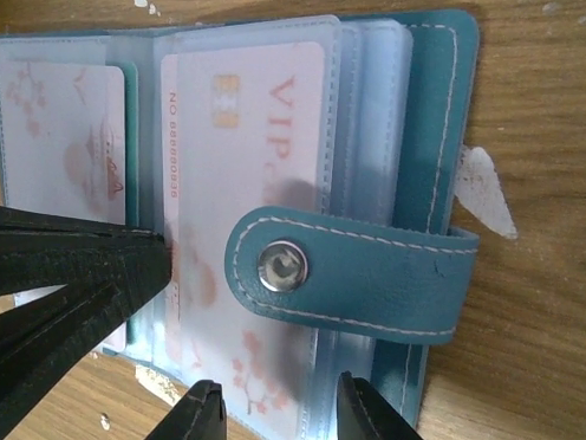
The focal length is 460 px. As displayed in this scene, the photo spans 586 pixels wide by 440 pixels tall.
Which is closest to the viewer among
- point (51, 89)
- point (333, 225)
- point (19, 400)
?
point (333, 225)

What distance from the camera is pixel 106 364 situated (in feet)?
0.541

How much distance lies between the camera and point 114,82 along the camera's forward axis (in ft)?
0.405

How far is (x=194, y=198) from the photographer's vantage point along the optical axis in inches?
4.58

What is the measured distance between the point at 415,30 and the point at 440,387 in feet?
0.252

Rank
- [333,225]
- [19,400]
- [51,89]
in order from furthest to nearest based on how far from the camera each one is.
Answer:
1. [51,89]
2. [19,400]
3. [333,225]

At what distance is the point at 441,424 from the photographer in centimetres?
10.5

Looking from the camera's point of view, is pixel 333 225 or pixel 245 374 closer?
pixel 333 225

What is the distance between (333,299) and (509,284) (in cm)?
3.8

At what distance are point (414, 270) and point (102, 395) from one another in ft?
0.457

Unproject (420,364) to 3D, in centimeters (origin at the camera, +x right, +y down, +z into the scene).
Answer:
(2.8, 3.2, 10.0)

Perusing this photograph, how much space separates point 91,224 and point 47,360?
0.117 feet

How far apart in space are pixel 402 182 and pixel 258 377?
0.184ft

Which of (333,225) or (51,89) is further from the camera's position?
(51,89)

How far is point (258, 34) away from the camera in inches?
3.92

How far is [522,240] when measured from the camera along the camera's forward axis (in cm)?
9.2

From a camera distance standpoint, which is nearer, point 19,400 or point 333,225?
point 333,225

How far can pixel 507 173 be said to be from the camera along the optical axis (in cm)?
9.2

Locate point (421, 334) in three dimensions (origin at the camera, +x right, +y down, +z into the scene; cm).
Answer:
(2.4, 2.1, 8.6)

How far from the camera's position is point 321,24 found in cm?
9.2

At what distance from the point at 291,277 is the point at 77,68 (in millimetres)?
91

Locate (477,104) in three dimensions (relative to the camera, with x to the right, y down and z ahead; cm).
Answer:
(3.6, -2.3, 9.3)

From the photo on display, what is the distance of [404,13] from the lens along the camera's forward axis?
9.6cm
